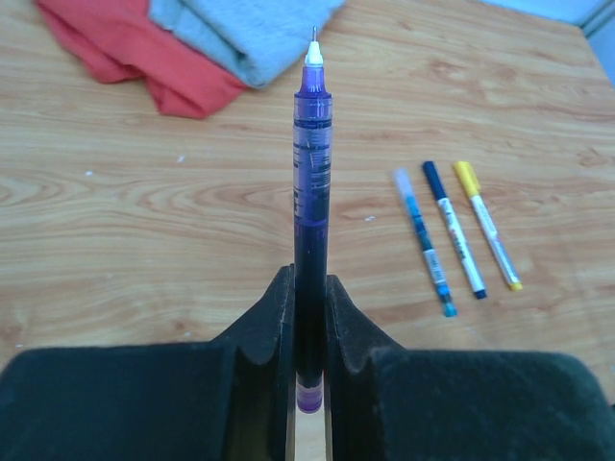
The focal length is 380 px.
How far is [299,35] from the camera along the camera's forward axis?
354 mm

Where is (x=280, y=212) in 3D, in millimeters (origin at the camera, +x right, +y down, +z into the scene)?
(-27, -17, 305)

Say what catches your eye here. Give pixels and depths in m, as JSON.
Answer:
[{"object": "dark-blue-capped pen", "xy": [454, 226], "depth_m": 0.353}, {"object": "yellow pen", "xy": [487, 224], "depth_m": 0.370}, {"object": "purple pen", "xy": [312, 183], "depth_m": 0.095}, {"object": "light-blue pen", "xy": [423, 241], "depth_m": 0.334}]

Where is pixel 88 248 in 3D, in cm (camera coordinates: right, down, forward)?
(-14.8, 0.9, 24.5)

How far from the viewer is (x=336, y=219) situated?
0.32m

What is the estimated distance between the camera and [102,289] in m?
0.24

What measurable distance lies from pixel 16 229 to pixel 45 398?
0.26 metres

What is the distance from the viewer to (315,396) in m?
0.12

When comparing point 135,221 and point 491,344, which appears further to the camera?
point 491,344

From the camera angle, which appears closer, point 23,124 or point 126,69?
point 23,124

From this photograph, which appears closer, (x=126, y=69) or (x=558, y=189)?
(x=126, y=69)

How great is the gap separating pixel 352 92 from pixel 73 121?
25.4cm

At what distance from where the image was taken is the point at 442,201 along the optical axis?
361 millimetres

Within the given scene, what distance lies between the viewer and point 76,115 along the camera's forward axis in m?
0.28

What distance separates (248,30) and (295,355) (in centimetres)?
29.6

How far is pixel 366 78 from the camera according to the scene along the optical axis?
1.332ft

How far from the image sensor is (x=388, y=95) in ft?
1.33

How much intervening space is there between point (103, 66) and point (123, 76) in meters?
0.01
